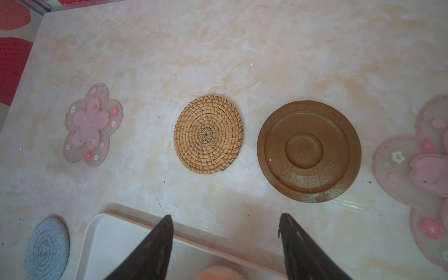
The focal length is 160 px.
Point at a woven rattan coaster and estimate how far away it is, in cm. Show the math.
Location: (209, 125)
Opposite edges: (208, 95), (208, 173)
Span in pixels = 173 − 95 = 78 px
True span ≈ 10.5 cm
Depth = focal length × true span ÷ span in pixels = 160 × 10.5 ÷ 78 = 21.5 cm
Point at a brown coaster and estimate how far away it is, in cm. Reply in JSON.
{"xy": [308, 145], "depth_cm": 18.4}
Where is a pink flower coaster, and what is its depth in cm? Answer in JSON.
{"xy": [94, 116], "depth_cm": 30.6}
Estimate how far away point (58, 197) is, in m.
0.294
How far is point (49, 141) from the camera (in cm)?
33.0
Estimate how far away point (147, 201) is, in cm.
23.9
